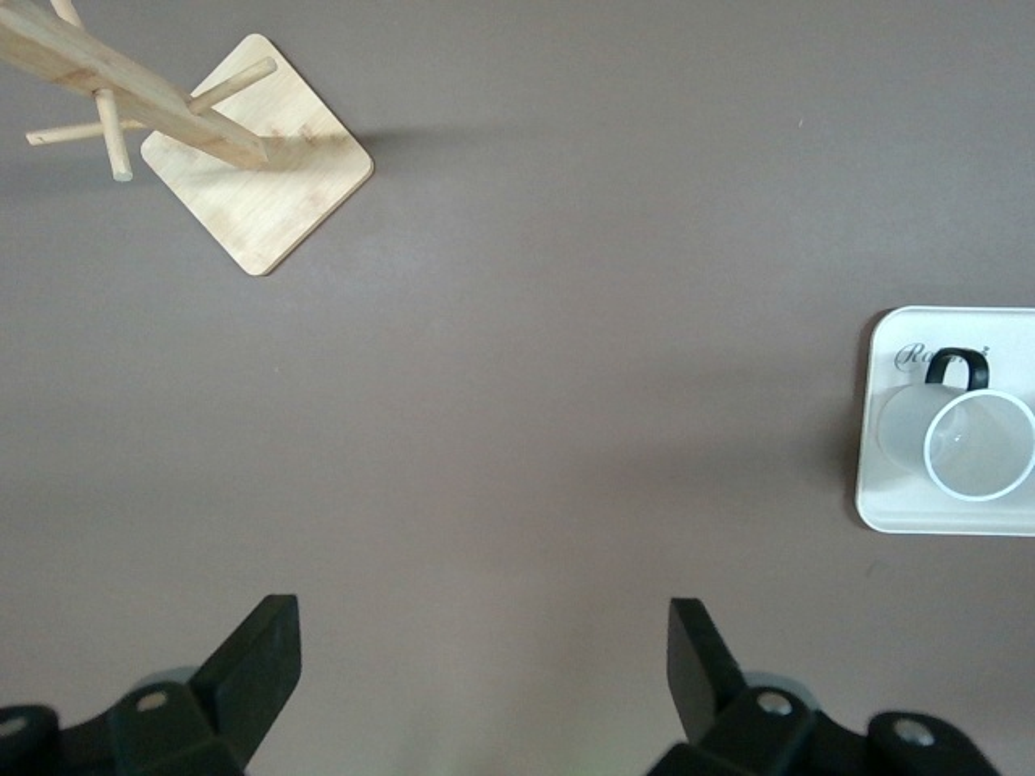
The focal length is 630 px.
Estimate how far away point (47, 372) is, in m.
0.62
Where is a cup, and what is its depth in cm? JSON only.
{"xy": [967, 440], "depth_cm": 58.2}
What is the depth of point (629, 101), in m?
0.57
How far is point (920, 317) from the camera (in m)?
0.59
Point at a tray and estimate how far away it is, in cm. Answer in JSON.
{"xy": [896, 501], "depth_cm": 61.3}
